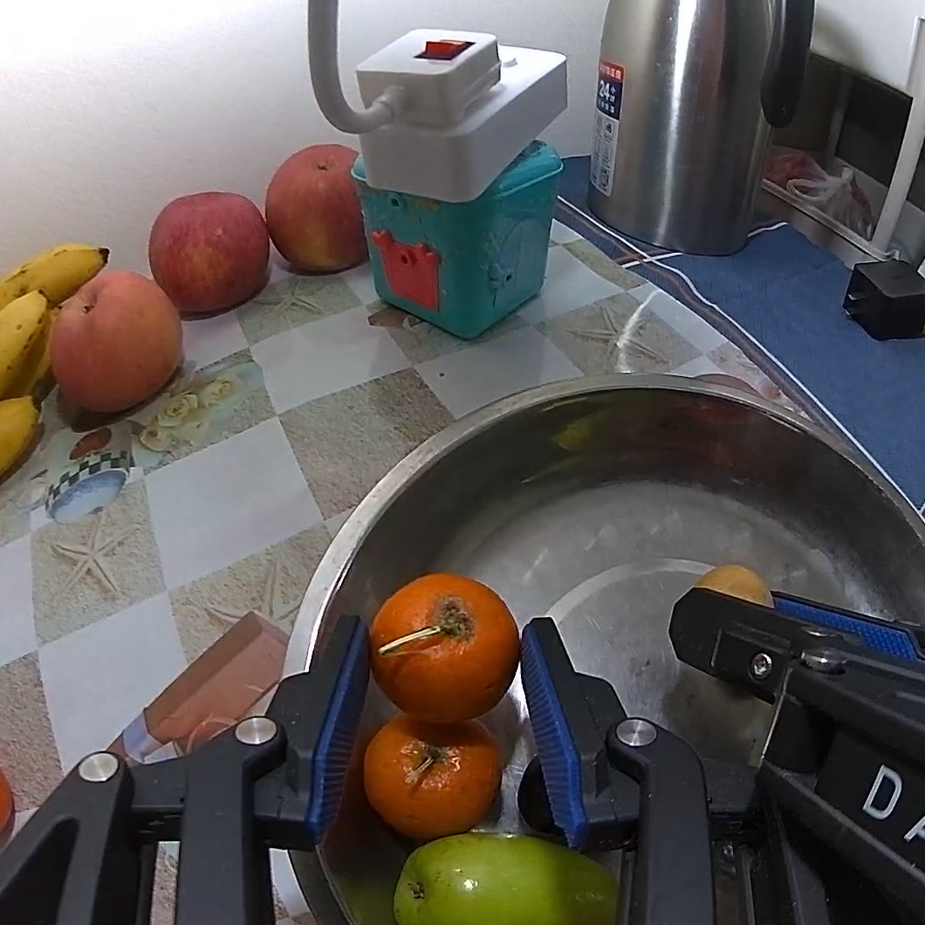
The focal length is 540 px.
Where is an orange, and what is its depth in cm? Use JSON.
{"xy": [446, 644], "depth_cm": 11.4}
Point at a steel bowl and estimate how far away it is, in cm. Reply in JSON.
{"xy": [586, 498], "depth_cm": 19.4}
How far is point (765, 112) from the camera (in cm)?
19.0
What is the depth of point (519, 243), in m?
0.230
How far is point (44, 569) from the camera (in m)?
0.187
